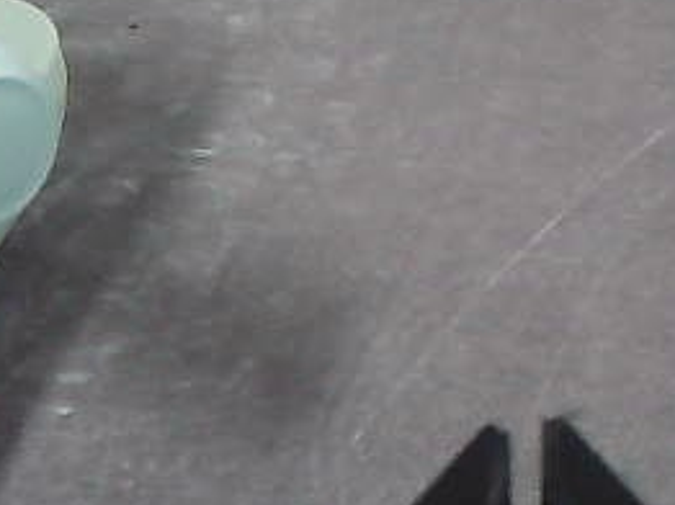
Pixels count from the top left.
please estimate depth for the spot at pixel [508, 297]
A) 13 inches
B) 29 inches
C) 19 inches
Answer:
A
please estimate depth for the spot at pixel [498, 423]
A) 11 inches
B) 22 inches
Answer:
A
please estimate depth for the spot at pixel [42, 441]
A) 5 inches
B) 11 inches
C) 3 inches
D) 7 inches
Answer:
B
